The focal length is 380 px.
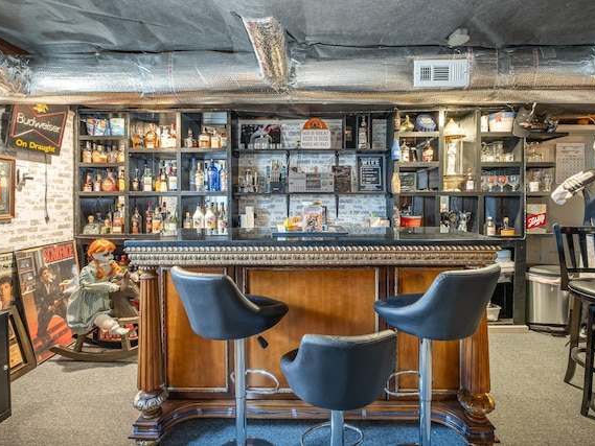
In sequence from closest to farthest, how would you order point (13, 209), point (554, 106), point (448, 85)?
point (448, 85) < point (13, 209) < point (554, 106)

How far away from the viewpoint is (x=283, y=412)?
7.30ft

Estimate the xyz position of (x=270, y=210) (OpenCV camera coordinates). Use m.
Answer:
(-0.33, -0.15, 4.62)

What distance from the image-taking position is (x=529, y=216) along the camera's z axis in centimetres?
443

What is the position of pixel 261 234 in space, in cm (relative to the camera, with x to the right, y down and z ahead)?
(-24, 8, 252)

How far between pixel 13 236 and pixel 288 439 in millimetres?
2898

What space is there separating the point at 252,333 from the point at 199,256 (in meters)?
0.59

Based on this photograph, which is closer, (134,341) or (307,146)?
(134,341)

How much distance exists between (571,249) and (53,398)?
13.6 feet

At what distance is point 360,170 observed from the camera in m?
4.44

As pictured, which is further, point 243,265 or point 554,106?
point 554,106

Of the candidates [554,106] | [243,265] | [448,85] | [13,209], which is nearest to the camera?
[243,265]

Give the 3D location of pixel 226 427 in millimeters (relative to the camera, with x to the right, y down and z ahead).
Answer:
(-436, 1258, 2326)

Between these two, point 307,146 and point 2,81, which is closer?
point 2,81

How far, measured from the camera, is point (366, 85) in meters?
2.76

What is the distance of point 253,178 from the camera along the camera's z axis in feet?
14.8

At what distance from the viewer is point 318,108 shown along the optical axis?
13.5 ft

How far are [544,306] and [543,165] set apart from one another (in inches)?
62.2

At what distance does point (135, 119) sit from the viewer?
14.3ft

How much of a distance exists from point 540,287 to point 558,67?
7.98 ft

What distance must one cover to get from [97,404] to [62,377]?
657mm

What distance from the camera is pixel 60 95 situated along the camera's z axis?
114 inches

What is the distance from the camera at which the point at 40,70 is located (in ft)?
9.30
